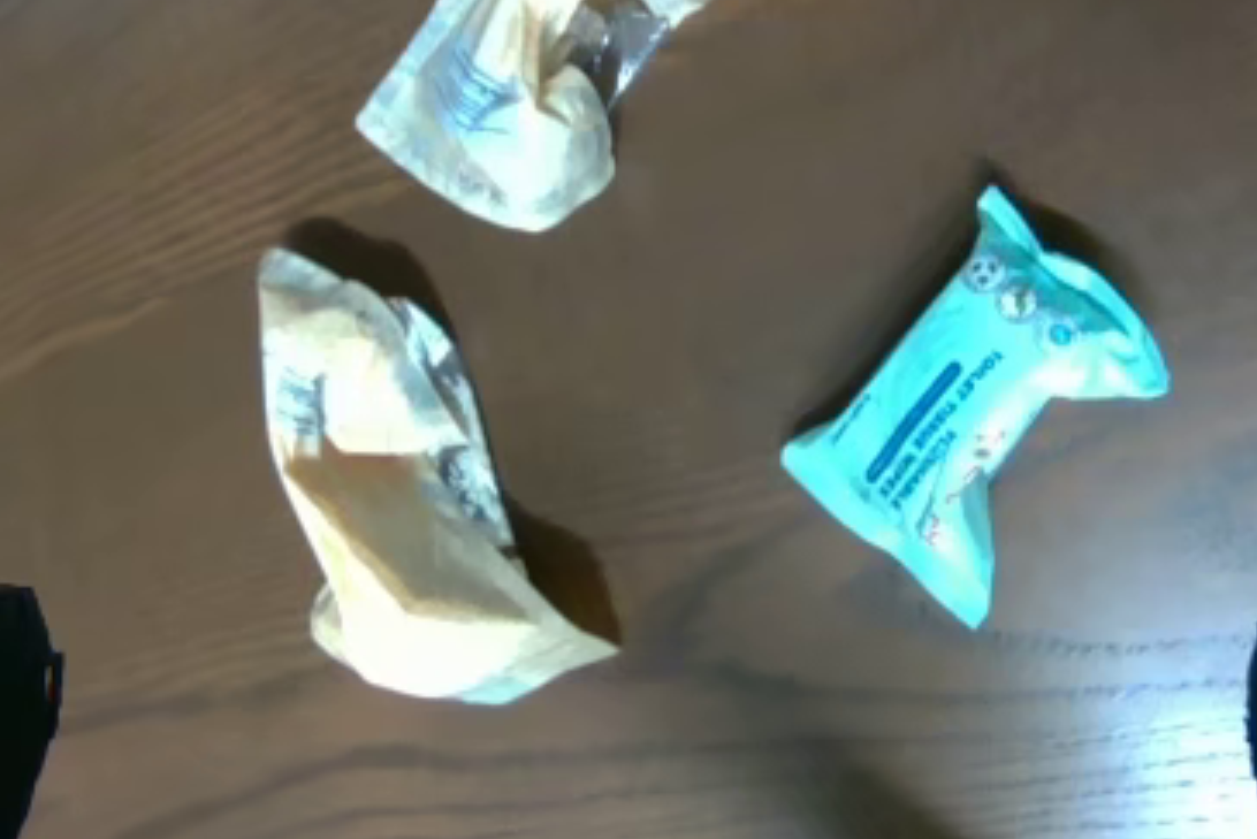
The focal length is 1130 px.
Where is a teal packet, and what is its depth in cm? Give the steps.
Position in the image: (1030, 336)
Edge pixels: (873, 544), (1093, 269)
Apparent size = sqrt((1093 - 873)^2 + (544 - 269)^2) = 352 px
True size: about 11.3 cm
Distance = focal length * true size / apparent size = 1130 * 11.3 / 352 = 36.3 cm
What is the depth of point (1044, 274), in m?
0.35
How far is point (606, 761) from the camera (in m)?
0.45
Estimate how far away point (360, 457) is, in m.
0.47
